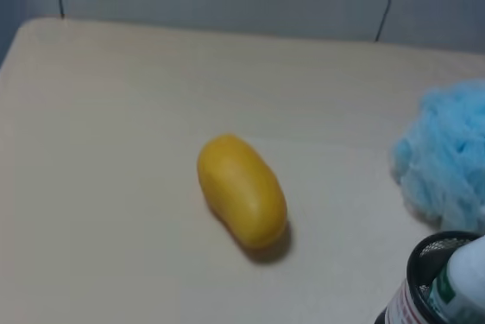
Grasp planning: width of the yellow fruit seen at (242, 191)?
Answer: 6.2 cm.
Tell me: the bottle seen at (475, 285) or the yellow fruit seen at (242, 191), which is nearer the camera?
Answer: The bottle.
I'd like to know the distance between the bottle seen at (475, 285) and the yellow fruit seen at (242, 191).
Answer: 18.6 cm.
